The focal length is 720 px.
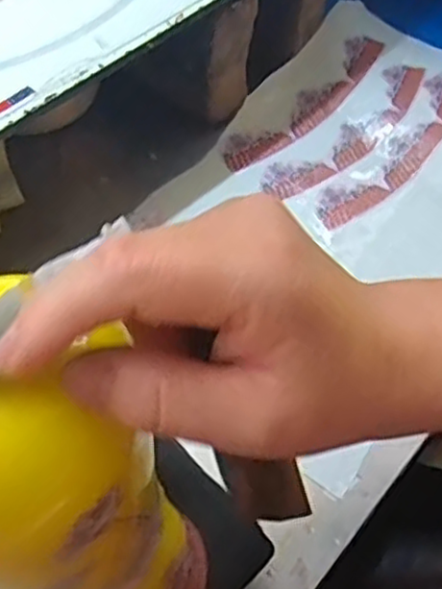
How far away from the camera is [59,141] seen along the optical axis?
1.842 ft

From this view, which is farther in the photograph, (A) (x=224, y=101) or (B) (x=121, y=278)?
(A) (x=224, y=101)

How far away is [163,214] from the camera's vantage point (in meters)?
0.54

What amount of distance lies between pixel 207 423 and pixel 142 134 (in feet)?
1.35

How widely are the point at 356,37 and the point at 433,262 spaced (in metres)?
0.25

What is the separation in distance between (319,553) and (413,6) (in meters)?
0.55

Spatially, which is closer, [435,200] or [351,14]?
[435,200]

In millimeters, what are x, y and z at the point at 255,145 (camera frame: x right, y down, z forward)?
(28, -123, 582)

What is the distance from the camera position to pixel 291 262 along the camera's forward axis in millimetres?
196

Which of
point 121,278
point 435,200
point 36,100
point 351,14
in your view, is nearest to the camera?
point 121,278

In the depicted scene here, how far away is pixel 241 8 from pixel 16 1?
0.509 ft

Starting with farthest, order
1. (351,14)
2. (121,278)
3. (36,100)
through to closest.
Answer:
(351,14)
(36,100)
(121,278)

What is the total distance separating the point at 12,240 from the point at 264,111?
8.97 inches

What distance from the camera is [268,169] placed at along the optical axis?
0.57 m

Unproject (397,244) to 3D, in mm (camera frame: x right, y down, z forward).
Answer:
(134, -38, 537)

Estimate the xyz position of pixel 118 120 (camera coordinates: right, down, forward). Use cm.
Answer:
(-8.4, -14.2, 57.8)

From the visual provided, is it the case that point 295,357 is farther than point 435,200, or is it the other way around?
point 435,200

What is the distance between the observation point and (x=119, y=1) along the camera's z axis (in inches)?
18.41

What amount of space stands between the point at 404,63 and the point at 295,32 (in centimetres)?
11.7

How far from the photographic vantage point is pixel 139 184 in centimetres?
55.4

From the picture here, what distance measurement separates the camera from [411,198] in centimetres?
54.1

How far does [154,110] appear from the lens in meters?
0.59

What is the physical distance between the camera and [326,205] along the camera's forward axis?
1.815ft
